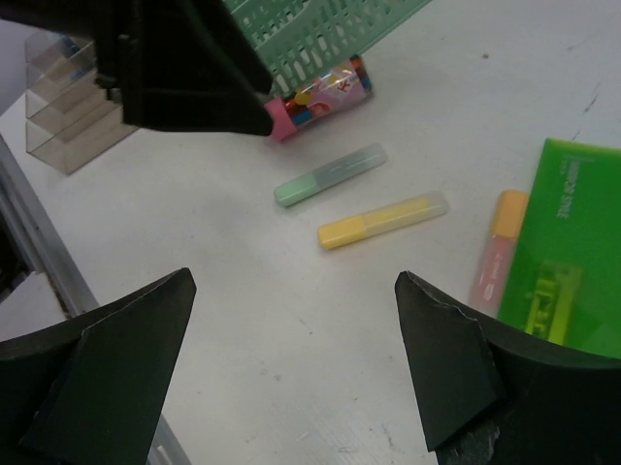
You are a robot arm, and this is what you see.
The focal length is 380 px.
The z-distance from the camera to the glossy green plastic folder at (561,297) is 27.4 cm.
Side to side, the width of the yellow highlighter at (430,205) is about 2.2 cm.
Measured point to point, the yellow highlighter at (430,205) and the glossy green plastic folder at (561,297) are 12.2 cm apart.
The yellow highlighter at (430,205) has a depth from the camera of 33.4 cm.
